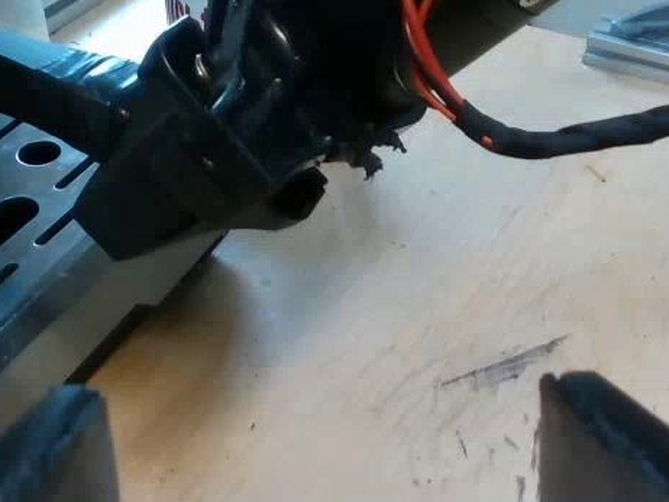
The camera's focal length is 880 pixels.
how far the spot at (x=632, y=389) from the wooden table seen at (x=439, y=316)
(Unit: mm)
~88 millimetres
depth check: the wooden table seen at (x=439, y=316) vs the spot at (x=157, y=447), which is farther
I'd go with the wooden table seen at (x=439, y=316).
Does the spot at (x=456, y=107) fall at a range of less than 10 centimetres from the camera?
No.
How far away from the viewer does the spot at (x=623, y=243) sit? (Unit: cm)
45.7 centimetres or so.
